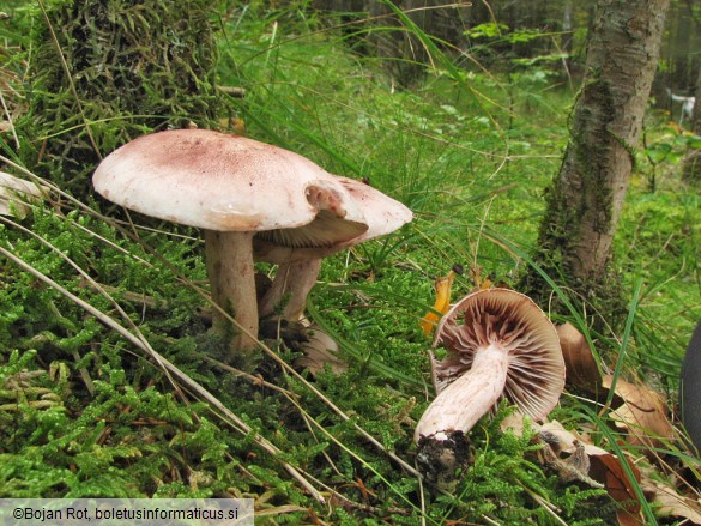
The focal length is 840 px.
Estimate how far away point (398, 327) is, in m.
0.398
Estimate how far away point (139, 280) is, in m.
0.341
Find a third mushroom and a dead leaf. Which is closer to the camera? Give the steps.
Third mushroom: pixel (487, 373), depth ≈ 34.6 cm
Dead leaf: pixel (641, 413), depth ≈ 41.0 cm
Compare the depths: 34.6 < 41.0
Closer to the camera: third mushroom
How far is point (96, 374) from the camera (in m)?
0.306
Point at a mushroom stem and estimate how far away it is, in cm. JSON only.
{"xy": [233, 285], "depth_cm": 32.3}
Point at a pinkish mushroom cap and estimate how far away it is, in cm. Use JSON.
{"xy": [231, 204], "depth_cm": 26.7}
